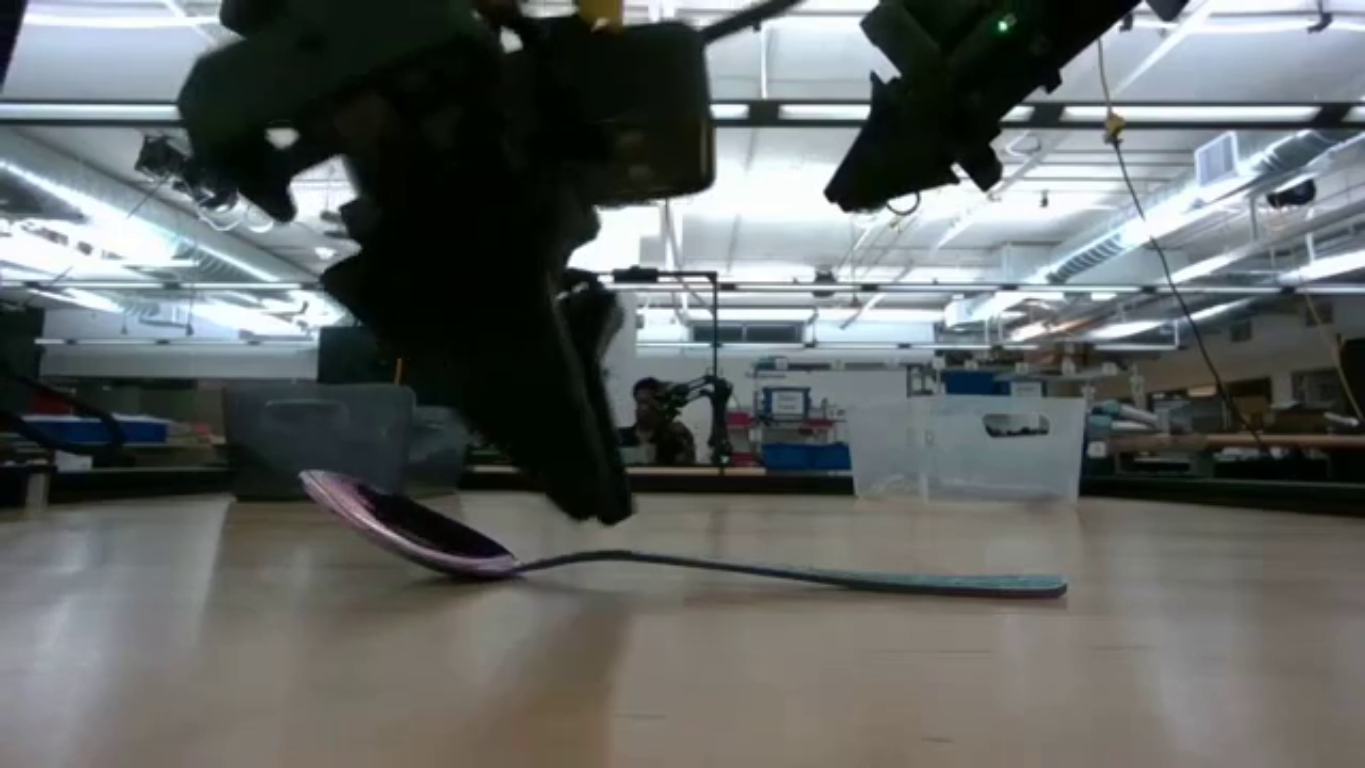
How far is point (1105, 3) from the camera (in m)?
0.380
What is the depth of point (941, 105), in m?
0.376
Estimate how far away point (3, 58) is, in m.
0.368
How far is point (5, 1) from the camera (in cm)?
36.0
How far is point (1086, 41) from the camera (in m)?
0.397
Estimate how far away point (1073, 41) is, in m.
0.396
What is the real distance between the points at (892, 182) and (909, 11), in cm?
12.4
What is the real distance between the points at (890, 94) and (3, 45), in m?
0.481
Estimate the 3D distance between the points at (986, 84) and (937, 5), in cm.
5.8
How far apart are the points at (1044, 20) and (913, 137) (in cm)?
8.9
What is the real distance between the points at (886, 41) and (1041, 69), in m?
0.106
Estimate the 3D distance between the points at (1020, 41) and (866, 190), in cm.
12.2
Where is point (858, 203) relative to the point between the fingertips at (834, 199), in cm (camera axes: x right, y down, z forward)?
1.7, 0.2, 0.3
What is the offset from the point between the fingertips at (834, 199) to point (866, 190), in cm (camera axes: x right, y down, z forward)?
2.2, -0.6, 0.1
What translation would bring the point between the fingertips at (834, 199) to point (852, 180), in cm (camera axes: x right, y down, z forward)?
0.5, -0.5, -2.7
